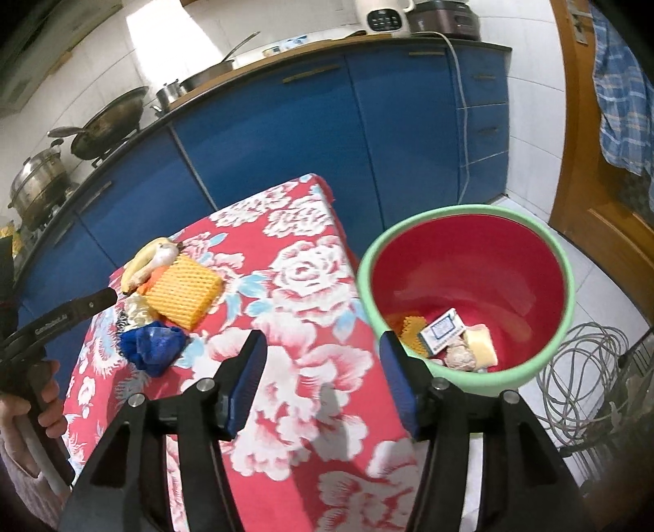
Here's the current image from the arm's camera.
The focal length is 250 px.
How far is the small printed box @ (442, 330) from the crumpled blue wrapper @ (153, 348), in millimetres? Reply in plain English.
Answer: The Euclidean distance from the small printed box @ (442, 330) to the crumpled blue wrapper @ (153, 348) measures 438 mm.
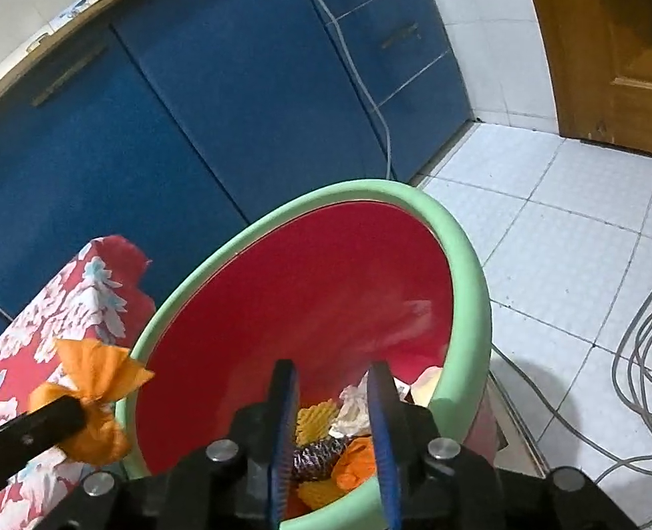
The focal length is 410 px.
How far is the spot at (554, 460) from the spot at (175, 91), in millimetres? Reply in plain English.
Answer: The Euclidean distance from the spot at (554, 460) to the spot at (175, 91) measures 880 mm.
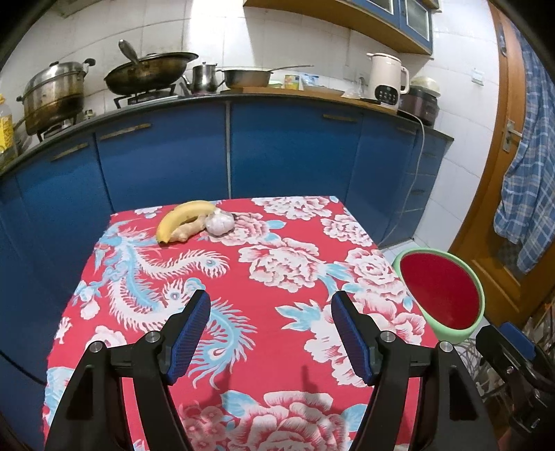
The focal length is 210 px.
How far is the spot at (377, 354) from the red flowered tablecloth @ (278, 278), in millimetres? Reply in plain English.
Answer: The Euclidean distance from the spot at (377, 354) to the red flowered tablecloth @ (278, 278) measures 249 mm.
